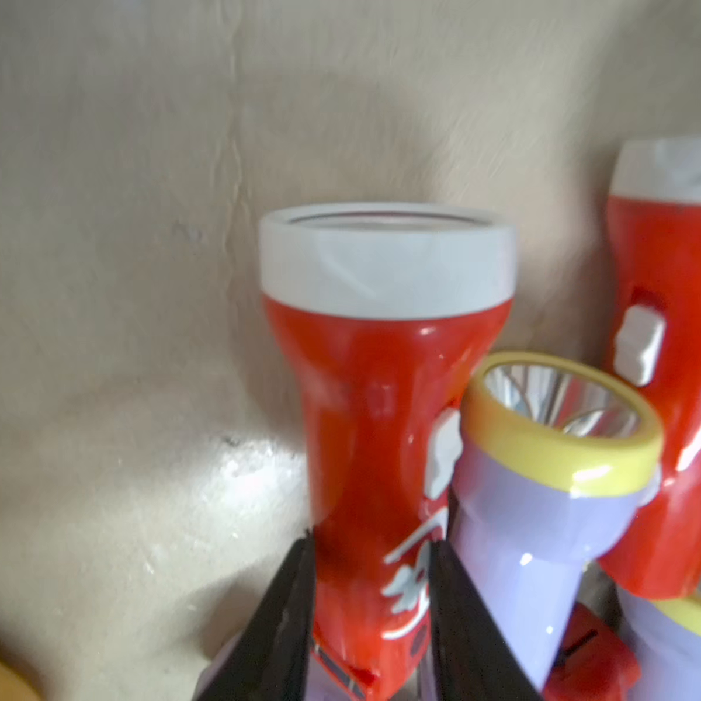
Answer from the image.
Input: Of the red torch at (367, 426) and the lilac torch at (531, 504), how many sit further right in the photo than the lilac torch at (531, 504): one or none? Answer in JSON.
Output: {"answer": "none"}
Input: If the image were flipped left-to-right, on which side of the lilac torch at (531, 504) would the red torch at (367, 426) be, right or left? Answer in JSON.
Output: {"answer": "right"}
